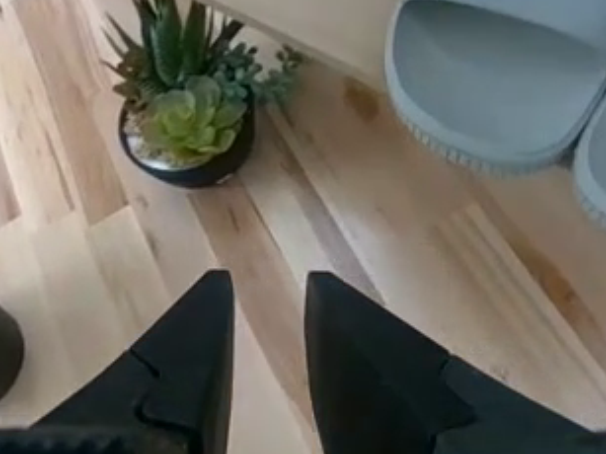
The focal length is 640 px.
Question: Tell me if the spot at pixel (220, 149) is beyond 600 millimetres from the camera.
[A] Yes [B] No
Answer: B

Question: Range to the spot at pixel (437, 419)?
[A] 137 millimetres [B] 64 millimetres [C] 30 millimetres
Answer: B

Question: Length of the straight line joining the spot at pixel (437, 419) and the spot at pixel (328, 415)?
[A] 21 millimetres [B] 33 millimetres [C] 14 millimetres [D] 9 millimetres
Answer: B

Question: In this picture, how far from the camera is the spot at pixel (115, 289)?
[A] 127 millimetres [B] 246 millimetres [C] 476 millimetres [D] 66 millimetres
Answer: C

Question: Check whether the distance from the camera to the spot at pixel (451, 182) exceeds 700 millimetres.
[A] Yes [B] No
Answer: B

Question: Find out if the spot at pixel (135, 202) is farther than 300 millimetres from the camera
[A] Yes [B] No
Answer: A

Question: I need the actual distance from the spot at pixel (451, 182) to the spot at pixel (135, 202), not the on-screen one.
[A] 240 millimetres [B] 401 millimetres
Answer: A

